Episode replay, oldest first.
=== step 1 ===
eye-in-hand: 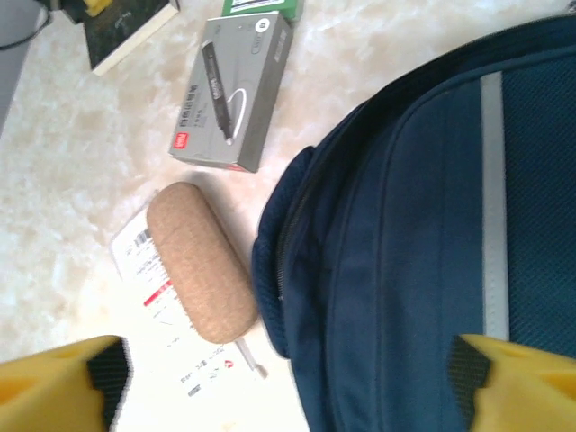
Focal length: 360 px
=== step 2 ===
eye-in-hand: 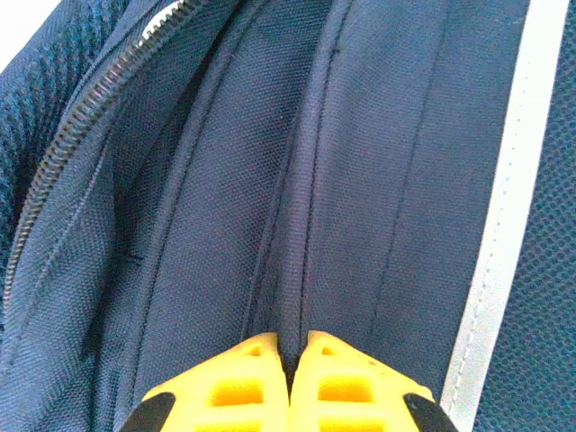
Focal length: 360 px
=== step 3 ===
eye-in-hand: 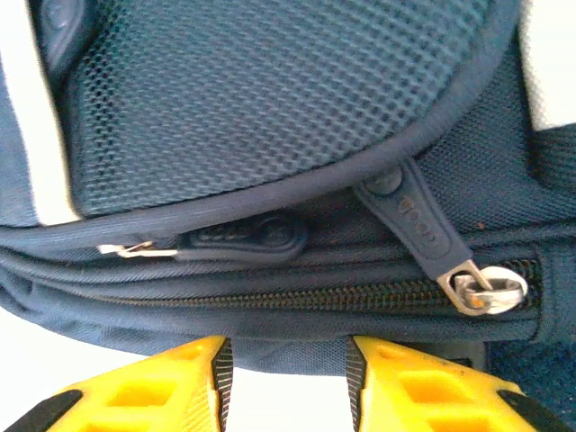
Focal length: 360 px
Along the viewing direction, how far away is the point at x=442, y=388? 7.0 cm.
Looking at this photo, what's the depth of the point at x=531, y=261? 7.8 cm.
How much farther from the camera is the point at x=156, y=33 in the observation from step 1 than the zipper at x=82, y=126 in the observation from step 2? 36.2 cm.
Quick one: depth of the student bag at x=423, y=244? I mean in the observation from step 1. 18.7 cm.
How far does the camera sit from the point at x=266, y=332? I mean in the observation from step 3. 9.4 cm.
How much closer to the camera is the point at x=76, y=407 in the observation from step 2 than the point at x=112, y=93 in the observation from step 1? 35.6 cm.
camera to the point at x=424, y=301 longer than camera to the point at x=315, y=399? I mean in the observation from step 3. No.
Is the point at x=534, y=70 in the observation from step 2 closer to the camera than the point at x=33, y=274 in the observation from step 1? Yes.
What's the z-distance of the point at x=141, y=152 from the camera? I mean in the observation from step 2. 10.5 cm.
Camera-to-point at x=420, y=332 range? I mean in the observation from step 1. 17.9 cm.
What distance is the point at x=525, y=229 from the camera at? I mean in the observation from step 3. 7.8 cm.
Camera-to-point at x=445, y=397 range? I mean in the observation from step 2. 10.3 cm.
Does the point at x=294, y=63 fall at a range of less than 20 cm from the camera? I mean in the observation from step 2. Yes.
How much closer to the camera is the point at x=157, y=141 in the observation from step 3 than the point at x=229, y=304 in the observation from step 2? 2.9 cm.
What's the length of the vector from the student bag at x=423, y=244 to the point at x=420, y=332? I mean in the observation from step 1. 4.5 cm.
